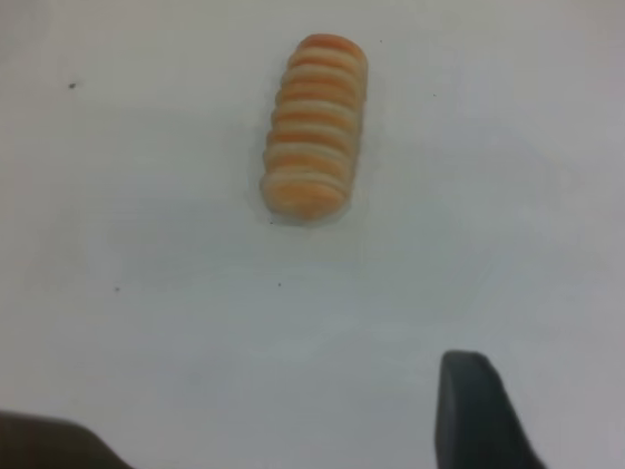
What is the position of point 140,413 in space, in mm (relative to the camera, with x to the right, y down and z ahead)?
(-102, 107, 404)

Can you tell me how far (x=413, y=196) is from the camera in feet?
1.560

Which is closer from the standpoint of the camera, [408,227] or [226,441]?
[226,441]

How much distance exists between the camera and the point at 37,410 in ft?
1.319

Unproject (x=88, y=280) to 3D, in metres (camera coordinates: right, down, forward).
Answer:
(-0.145, 0.030, 0.438)

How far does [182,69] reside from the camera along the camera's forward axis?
1.687 feet

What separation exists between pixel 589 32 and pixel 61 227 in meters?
0.428

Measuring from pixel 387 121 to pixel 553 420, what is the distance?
0.760ft

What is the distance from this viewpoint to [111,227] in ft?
1.491

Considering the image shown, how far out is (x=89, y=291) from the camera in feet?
1.425

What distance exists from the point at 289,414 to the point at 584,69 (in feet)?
1.136

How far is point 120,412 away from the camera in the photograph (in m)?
0.403

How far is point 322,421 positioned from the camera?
0.406 meters

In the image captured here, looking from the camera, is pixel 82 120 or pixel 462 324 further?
pixel 82 120

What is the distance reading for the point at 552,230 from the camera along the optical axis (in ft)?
1.538

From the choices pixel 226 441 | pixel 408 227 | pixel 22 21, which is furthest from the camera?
pixel 22 21

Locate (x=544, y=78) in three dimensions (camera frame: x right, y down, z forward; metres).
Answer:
(0.176, -0.119, 0.525)

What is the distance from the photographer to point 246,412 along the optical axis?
406 millimetres

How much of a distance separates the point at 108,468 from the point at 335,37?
12.70 inches

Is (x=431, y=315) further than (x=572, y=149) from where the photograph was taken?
No

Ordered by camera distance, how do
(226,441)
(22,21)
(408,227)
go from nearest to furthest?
(226,441)
(408,227)
(22,21)

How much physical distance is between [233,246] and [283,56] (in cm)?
16.6

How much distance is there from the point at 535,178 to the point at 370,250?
0.132m
